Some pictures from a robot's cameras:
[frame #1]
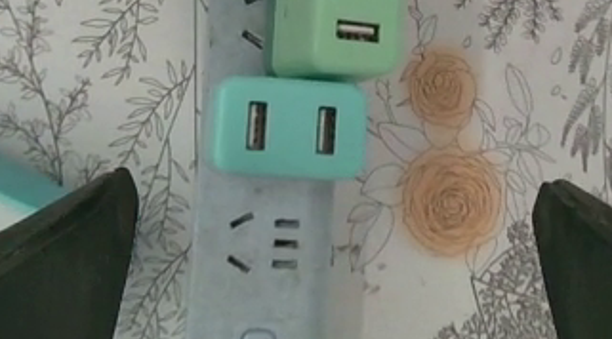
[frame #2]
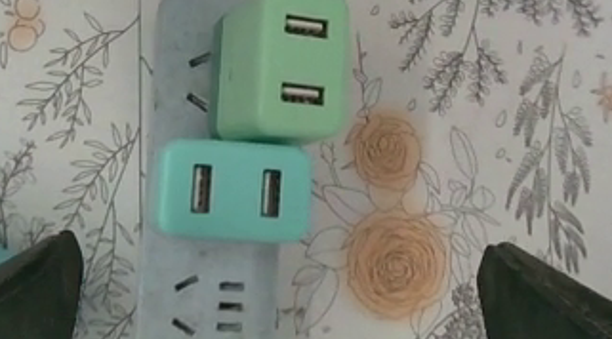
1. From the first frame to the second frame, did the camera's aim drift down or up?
Up.
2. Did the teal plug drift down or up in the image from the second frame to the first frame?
Up.
